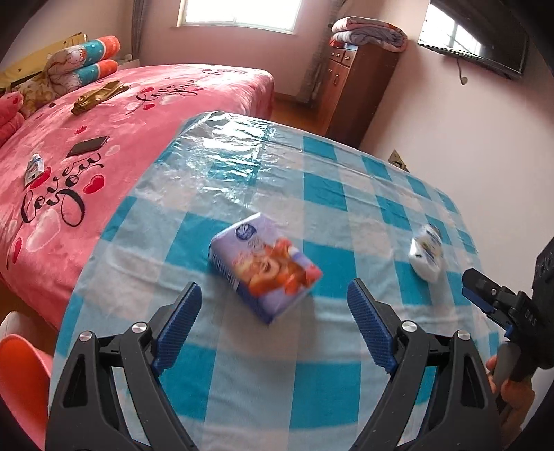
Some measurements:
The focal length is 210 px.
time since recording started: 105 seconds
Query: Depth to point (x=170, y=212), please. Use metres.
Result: I'd estimate 0.183 m.
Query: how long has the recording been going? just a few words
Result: 105 seconds
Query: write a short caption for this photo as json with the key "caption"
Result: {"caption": "a robot gripper reaching over a checked surface in a bedroom"}
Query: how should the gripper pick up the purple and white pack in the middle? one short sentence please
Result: close the jaws gently on its sides so it doesn't get crushed.
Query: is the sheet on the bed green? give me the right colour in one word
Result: pink
